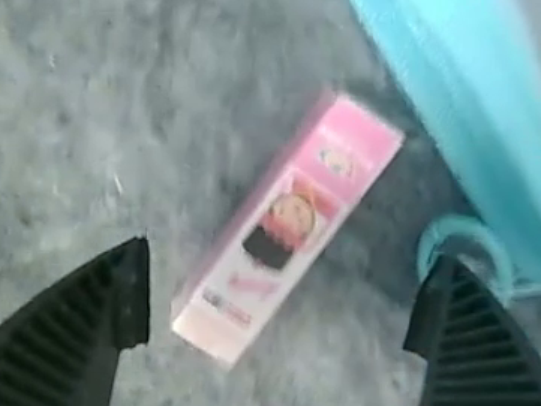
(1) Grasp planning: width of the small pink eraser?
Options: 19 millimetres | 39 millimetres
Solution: 19 millimetres
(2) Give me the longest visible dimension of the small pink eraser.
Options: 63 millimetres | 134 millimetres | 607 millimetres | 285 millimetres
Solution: 63 millimetres
